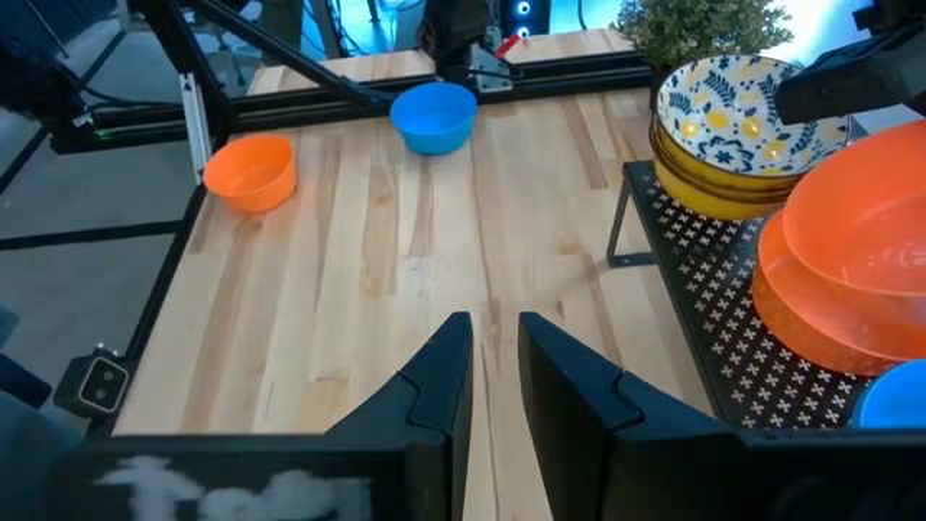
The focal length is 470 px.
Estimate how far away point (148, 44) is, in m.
2.754
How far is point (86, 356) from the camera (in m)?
0.437
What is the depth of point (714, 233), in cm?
35.8
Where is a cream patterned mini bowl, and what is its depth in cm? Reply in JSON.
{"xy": [725, 128], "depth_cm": 36.3}
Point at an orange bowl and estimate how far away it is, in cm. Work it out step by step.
Location: (249, 175)
Opposite edges: (204, 173), (295, 173)
Size in pixels = 295 - 204 = 91 px
True size ≈ 11.9 cm
Distance from the camera = focal length * true size / size in pixels = 470 * 11.9 / 91 = 61.5 cm
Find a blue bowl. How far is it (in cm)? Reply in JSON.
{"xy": [431, 113], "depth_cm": 68.9}
